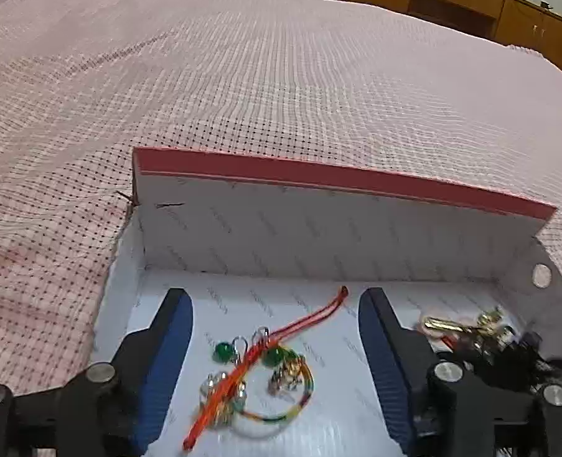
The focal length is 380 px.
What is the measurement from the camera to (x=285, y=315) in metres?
0.22

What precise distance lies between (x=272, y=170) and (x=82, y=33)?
53.1cm

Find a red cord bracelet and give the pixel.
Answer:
(254,353)

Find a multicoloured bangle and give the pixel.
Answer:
(277,409)

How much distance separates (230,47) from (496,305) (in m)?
0.50

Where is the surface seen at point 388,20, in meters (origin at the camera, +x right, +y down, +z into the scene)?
(0.286, -0.539, 0.866)

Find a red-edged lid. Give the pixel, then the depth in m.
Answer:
[340, 231], 0.222 m

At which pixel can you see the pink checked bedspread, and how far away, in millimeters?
(277, 76), 475 millimeters

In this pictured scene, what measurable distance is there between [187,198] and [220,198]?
18 mm

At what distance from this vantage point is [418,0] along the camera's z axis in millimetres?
1803

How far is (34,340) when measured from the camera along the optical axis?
0.17 meters

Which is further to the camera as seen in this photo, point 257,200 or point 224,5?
point 224,5

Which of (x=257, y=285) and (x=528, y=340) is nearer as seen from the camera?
(x=528, y=340)

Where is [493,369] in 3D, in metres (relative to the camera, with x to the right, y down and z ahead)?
(0.096, 0.065, 0.146)

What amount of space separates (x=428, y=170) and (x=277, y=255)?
20.4 cm

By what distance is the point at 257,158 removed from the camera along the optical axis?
185 millimetres

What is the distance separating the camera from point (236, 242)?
0.22 metres

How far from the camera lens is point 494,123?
0.49m

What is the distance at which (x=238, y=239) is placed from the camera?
0.22 meters

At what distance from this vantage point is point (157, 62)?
45.5 centimetres

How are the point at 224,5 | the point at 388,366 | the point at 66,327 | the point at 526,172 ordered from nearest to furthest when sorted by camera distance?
the point at 388,366 < the point at 66,327 < the point at 526,172 < the point at 224,5
